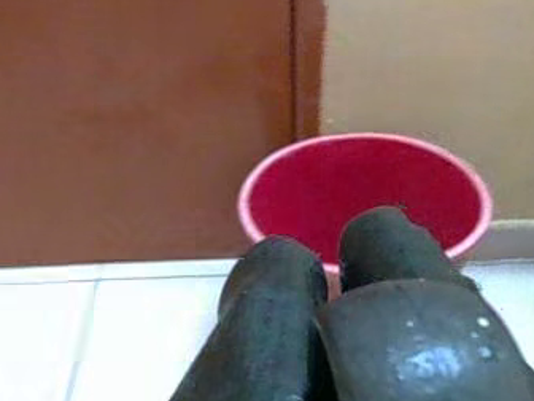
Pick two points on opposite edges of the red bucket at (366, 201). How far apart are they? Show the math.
Real span ≈ 29.0 cm
Edges: (242, 223), (483, 182)
Apparent span = √((483 − 242)² + (223 − 182)²) = 244 px
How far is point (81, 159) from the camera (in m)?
0.912
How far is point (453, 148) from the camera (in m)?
0.917
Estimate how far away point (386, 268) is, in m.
0.079
